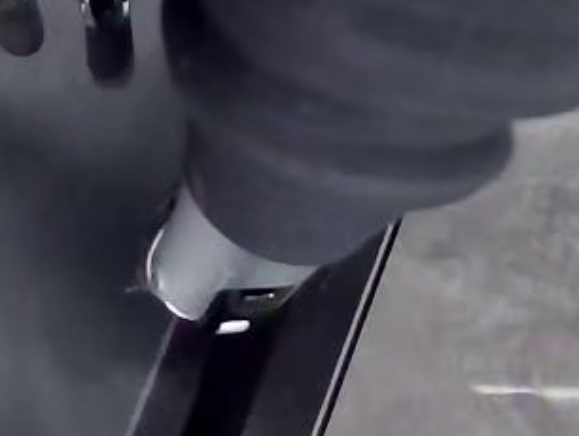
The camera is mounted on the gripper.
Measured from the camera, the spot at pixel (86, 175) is 190 millimetres away.
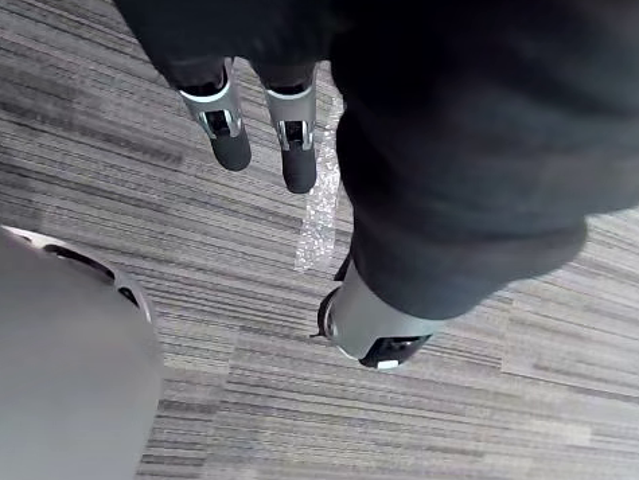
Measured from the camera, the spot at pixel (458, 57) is 51 millimetres away.
